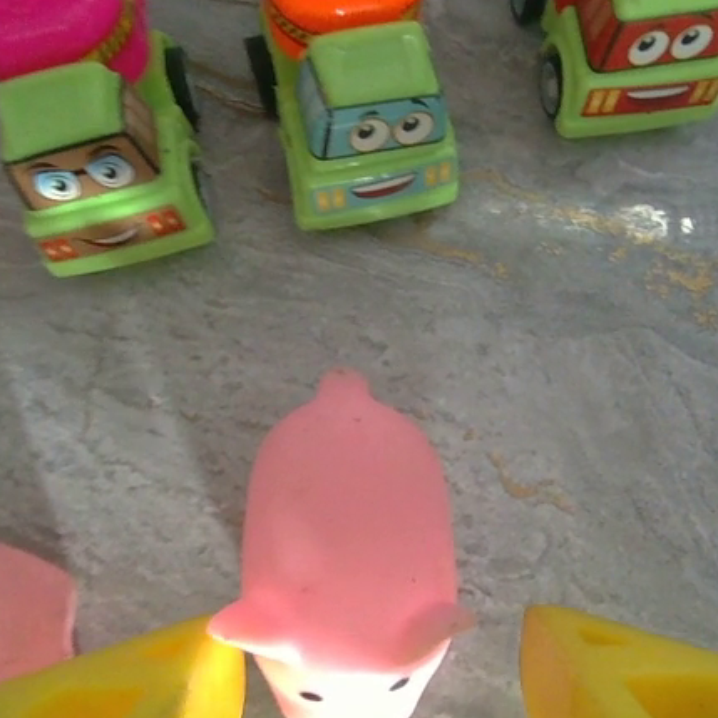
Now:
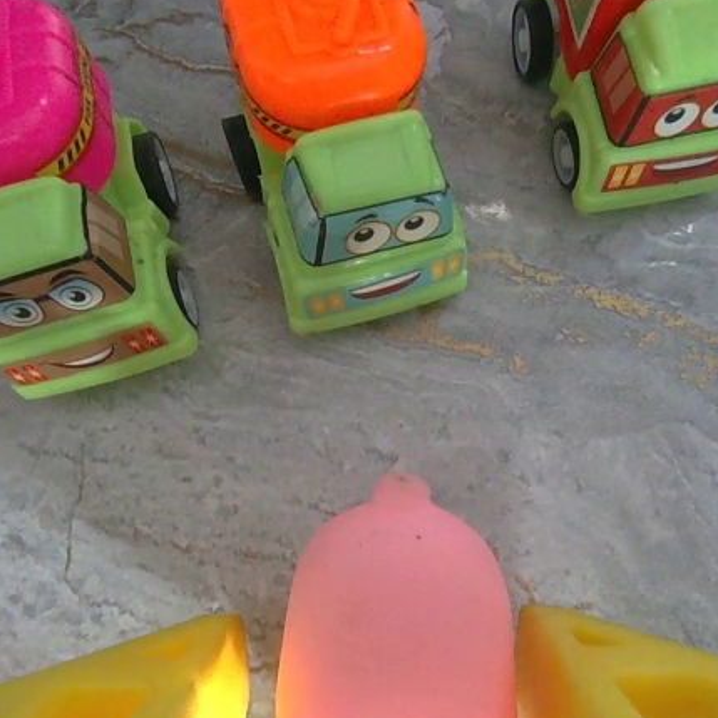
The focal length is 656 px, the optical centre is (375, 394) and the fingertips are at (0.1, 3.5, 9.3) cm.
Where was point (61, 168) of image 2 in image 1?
[102, 56]
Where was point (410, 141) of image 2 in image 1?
[411, 48]
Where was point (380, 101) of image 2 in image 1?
[385, 10]
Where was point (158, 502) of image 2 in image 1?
[169, 377]
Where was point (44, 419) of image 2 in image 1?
[70, 300]
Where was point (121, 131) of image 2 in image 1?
[154, 39]
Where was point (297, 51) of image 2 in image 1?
out of view
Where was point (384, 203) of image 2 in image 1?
[384, 101]
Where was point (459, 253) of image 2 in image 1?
[450, 161]
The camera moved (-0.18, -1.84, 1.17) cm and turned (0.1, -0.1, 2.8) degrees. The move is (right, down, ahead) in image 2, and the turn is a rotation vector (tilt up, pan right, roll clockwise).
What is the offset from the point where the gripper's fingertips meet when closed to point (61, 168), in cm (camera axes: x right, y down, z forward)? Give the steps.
In image 1: (102, 56)
Lens distortion: small
Without the rotation = (102, 56) rotated by (-0.1, 0.1, -2.8) degrees = (87, 71)
Shift in y = 71 - 168 = -97 px
Pixels from centre = 71 - 394 = -323 px
Depth = (focal length * move down - pixels from centre * move ahead) / shift = (656 * (-1.84) - (-323) * 1.17) / (-97) = (-1207.04 - (-377.91)) / (-97) = -829.13 / (-97) = 8.5 cm
Right of the camera = (x - centre x) * depth / focal length = (61 - 375) * 8.5 / 656 = -4.1 cm
Down from the camera = (y - centre y) * depth / focal length = (168 - 394) * 8.5 / 656 = -2.9 cm
From the fingertips = (right, down, depth) - fingertips = (-4.1, -2.9, 8.5) - (0.1, 3.5, 9.3) = (-4.2, -6.4, -0.8) cm
Between the fingers? no
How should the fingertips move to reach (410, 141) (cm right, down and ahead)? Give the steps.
In image 1: (411, 48)
Lens distortion: small
Without the rotation = (411, 48) rotated by (-0.1, 0.1, -2.8) degrees = (395, 48)
Shift in y = 48 - 141 = -93 px
Pixels from centre = 48 - 394 = -346 px
Depth = (focal length * move down - pixels from centre * move ahead) / shift = (656 * (-1.84) - (-346) * 1.17) / (-93) = (-1207.04 - (-404.82)) / (-93) = -802.22 / (-93) = 8.6 cm
Right of the camera = (x - centre x) * depth / focal length = (410 - 375) * 8.6 / 656 = 0.5 cm
Down from the camera = (y - centre y) * depth / focal length = (141 - 394) * 8.6 / 656 = -3.3 cm
From the fingertips = (right, down, depth) - fingertips = (0.5, -3.3, 8.6) - (0.1, 3.5, 9.3) = (0.4, -6.8, -0.7) cm
Between the fingers? no
